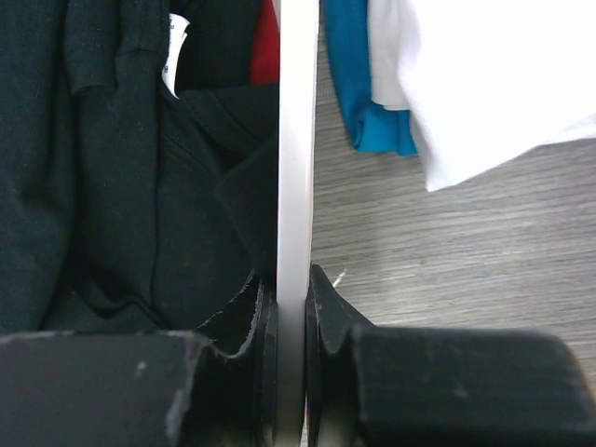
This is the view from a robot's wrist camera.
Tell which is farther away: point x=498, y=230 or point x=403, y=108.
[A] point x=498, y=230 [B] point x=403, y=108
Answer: A
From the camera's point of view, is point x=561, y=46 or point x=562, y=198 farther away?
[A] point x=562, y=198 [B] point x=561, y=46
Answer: A
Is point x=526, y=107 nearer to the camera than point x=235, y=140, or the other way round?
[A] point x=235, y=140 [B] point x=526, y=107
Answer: B
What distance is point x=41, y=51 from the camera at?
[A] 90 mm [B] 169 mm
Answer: B
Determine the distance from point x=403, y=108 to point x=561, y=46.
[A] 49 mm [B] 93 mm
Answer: A
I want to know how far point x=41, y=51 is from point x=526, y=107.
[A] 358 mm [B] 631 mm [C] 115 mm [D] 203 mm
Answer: D
